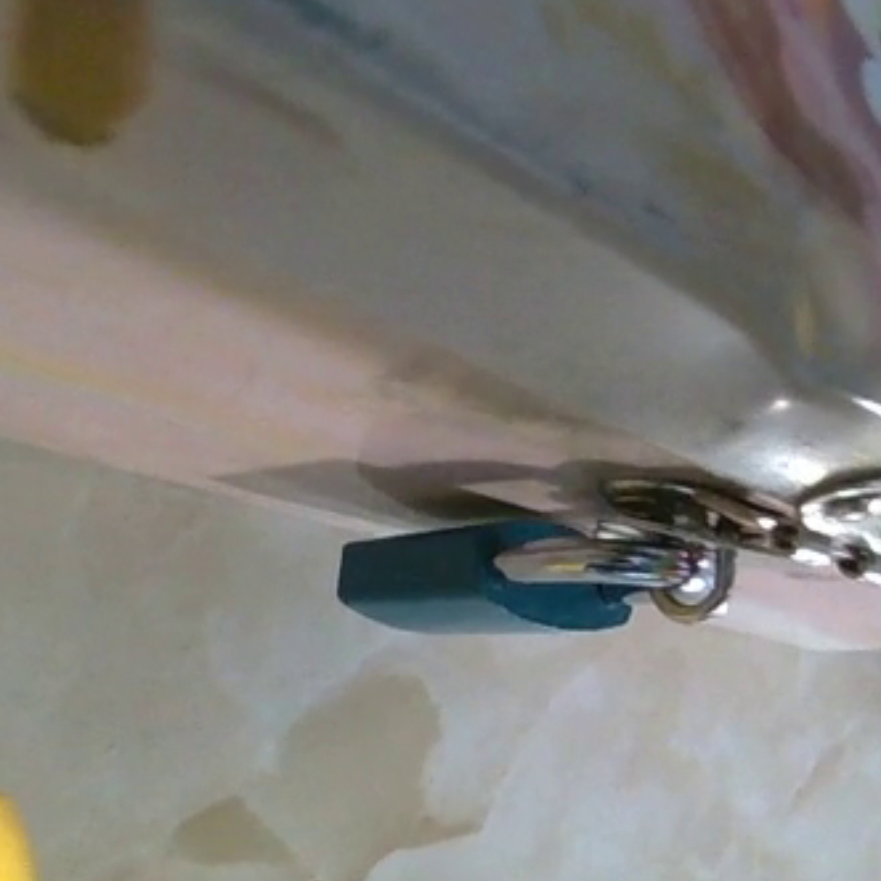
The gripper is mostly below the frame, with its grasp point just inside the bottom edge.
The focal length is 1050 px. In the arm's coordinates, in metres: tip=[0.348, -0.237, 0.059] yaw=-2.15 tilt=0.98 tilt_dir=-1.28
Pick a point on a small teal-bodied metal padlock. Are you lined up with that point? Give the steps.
Small teal-bodied metal padlock: at (473, 579)
Spot straight below the gripper: (249, 820)
Offset right in the picture ~ -0.001 m
Offset up in the picture ~ 0.025 m
Picture right, in the arm's axes = (cos(yaw), sin(yaw)) = (cos(-2.15), sin(-2.15)) = (-0.547, -0.837)
Picture up, in the arm's axes = (-sin(yaw), cos(yaw)) = (0.837, -0.547)
Move = offset right * picture right + offset up * picture up = -0.001 * (-0.547, -0.837) + 0.025 * (0.837, -0.547) = (0.021, -0.013) m
New position = tip + move = (0.348, -0.237) + (0.021, -0.013) = (0.369, -0.250) m
Length of the move = sqrt(0.021**2 + (-0.013)**2) = 0.025 m
Lined up (within 0.02 m)? 0.025 >= 0.02, so no
